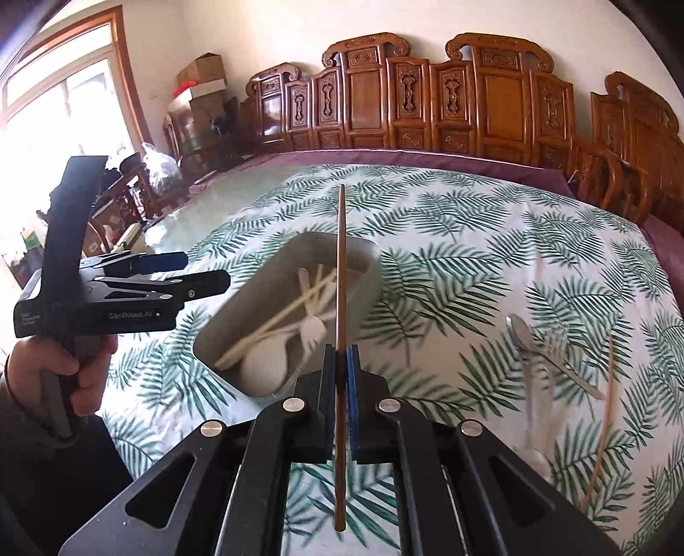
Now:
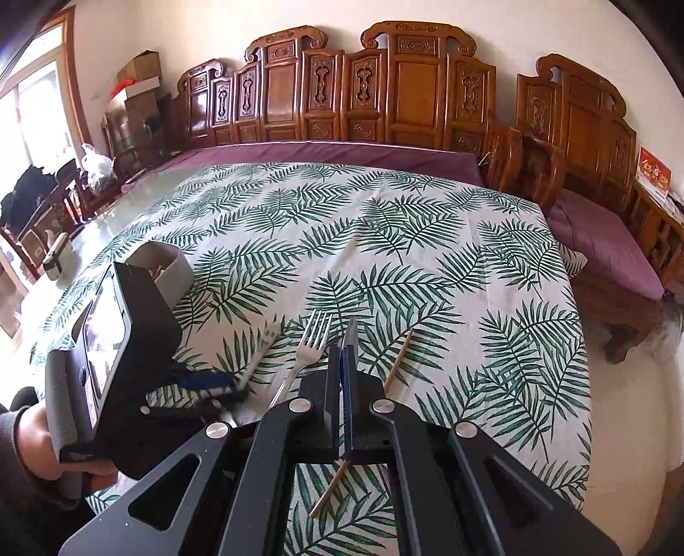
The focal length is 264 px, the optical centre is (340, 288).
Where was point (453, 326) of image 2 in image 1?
[629, 331]
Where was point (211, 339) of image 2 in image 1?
[444, 356]
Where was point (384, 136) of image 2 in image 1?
[476, 149]
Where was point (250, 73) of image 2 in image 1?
[329, 78]
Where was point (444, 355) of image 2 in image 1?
[631, 355]
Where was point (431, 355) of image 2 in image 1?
[624, 356]
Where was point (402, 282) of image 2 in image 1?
[589, 294]
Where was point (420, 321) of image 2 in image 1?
[612, 328]
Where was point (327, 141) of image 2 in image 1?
[419, 151]
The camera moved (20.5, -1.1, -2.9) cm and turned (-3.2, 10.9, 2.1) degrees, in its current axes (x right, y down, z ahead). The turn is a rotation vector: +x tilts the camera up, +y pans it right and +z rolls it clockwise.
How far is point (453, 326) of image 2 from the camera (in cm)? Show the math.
Same point in image 1: (629, 331)
Lens distortion: too large to triangulate
Depth ≈ 26.8 cm
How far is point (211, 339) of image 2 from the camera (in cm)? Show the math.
Same point in image 1: (444, 356)
Lens distortion: too large to triangulate
Depth ≈ 27.7 cm
